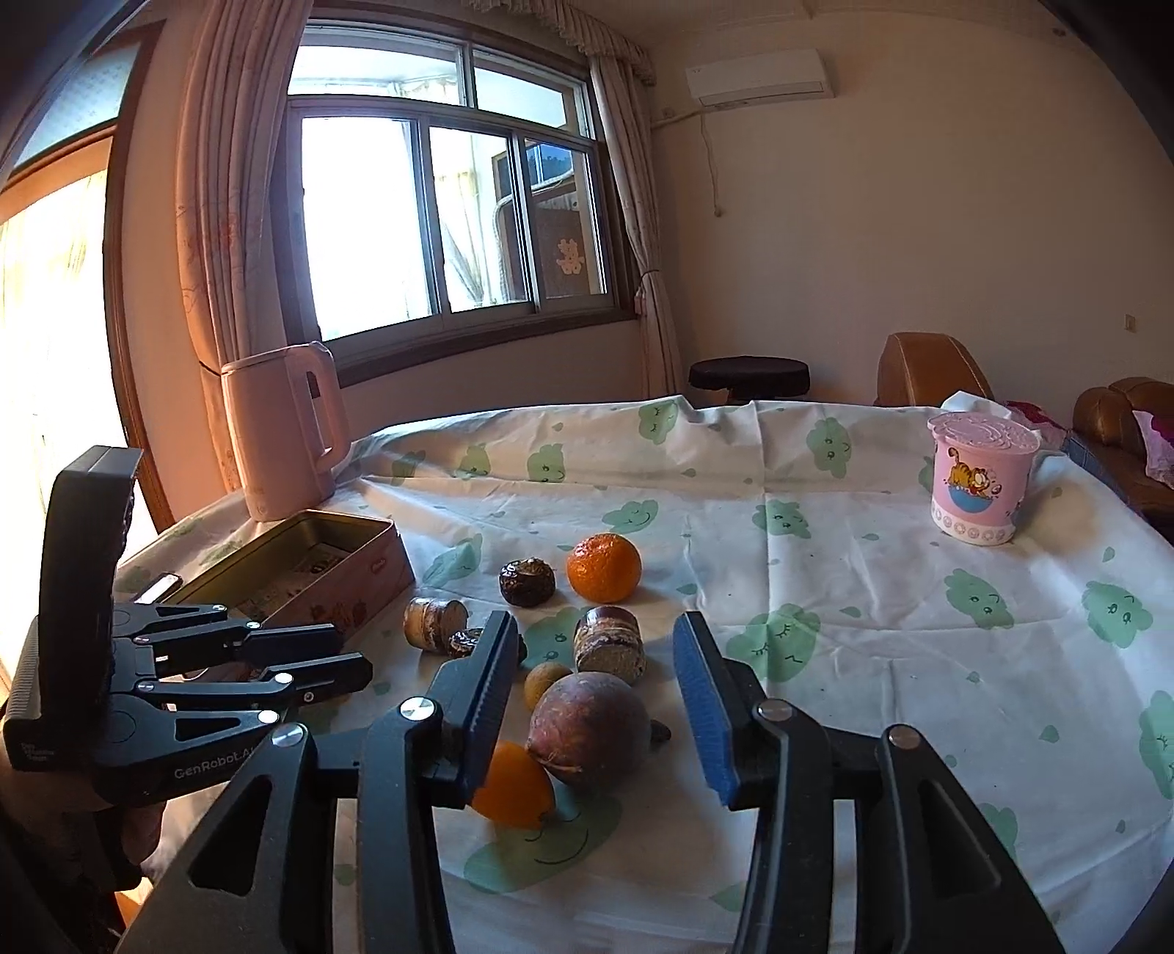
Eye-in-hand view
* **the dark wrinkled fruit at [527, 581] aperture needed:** 3.5cm
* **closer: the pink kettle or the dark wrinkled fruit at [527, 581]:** the dark wrinkled fruit
